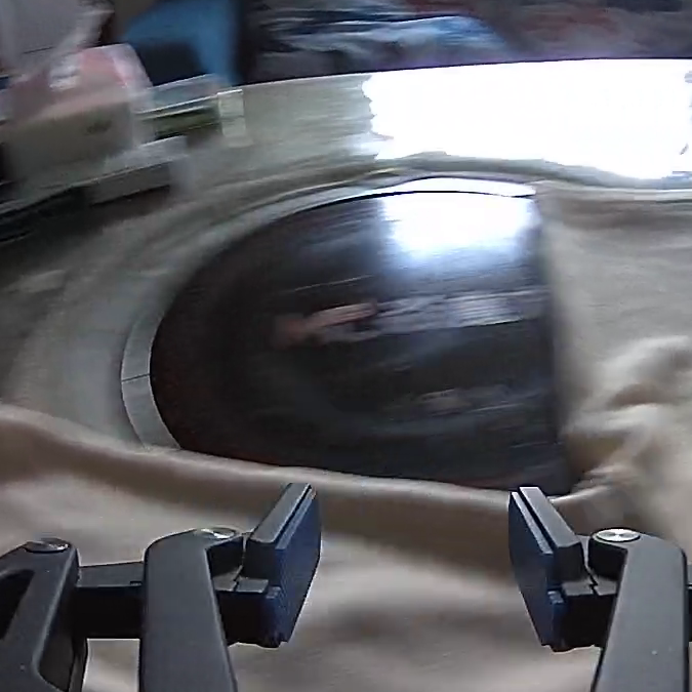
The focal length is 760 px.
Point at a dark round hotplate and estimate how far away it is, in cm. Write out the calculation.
Position in the image: (372, 330)
Edges: (165, 312), (551, 338)
Span in the image = √((551 - 165)² + (338 - 312)²) = 387 px
Physical span ≈ 15.5 cm
Depth = focal length × physical span / span in the image = 760 × 15.5 / 387 = 30.4 cm
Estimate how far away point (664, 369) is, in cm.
25.3
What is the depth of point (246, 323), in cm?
29.4
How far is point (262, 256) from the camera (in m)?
0.34
